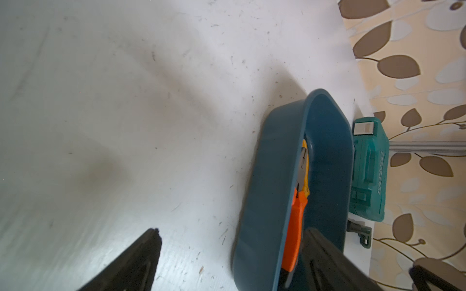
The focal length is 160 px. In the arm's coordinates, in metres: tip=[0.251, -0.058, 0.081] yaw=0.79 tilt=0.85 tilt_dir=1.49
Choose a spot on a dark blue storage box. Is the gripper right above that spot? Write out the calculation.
Dark blue storage box: at (258, 251)
Spot straight below the gripper: (182, 206)
Error right in the image ~ 0.056 m
Error up in the image ~ -0.041 m
Image right, in the arm's axes = (cos(yaw), sin(yaw)) = (cos(0.79), sin(0.79)) = (0.704, 0.710)
Image up, in the arm's axes = (-sin(yaw), cos(yaw)) = (-0.710, 0.704)
Move = error right * image right + error up * image up = 0.056 * (0.704, 0.710) + (-0.041) * (-0.710, 0.704) = (0.069, 0.011) m
New position = tip + move = (0.251, -0.058) + (0.069, 0.011) = (0.320, -0.047) m
Distance to move = sqrt(0.069**2 + 0.011**2) = 0.070 m
Lined up (within 0.02 m)? 0.070 >= 0.02, so no
